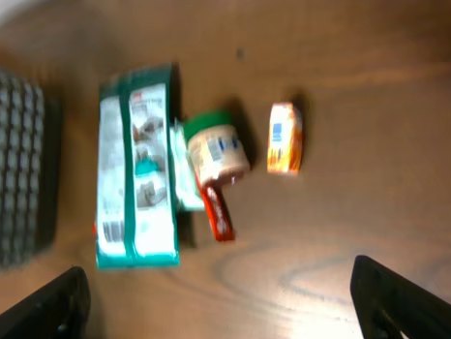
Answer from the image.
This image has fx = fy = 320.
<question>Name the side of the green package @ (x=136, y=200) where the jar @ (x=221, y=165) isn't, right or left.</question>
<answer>Left</answer>
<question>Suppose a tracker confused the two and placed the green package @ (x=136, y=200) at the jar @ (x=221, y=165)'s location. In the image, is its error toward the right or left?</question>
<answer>Right</answer>
